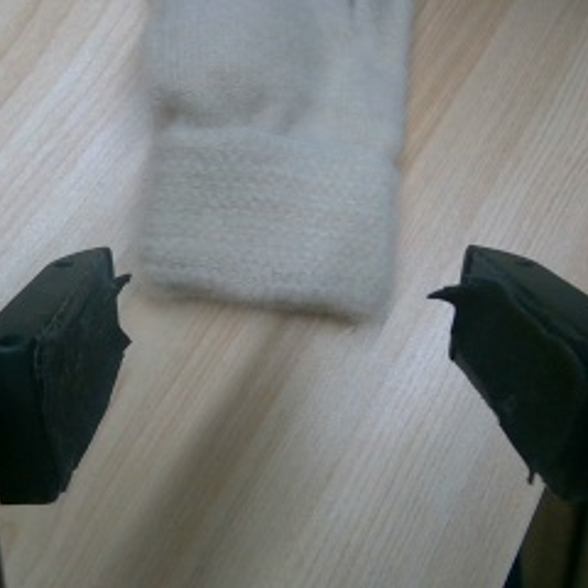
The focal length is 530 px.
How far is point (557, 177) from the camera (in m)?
0.190
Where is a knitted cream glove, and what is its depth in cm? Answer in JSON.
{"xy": [280, 72], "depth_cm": 16.2}
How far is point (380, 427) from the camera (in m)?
0.162
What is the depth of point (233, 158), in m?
0.158
